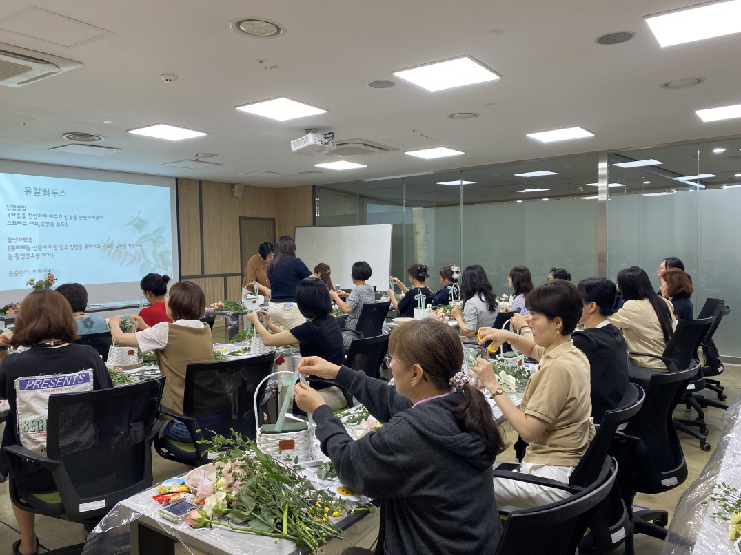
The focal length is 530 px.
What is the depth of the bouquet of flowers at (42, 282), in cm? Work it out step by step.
Edge pixels: (27, 285), (53, 275)
Physical size ≈ 31.3 cm
Size in pixels = √((53 - 27)² + (285 - 275)²) = 28 px
Depth = focal length × physical size / size in pixels = 530 × 31.3 / 28 = 592.5 cm
